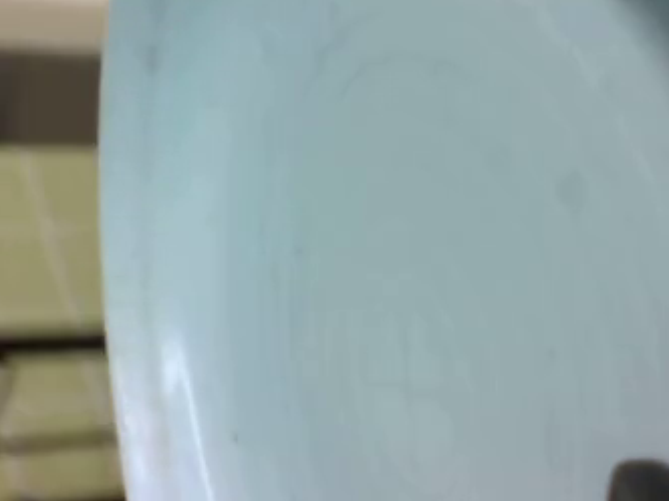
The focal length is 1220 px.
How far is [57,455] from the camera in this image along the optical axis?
0.447 meters

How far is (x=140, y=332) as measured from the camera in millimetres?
261

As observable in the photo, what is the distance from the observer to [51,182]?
54.5cm

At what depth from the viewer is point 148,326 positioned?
261 mm

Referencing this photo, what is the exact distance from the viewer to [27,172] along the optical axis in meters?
0.543

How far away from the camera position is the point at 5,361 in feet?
1.514

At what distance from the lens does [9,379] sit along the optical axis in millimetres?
464
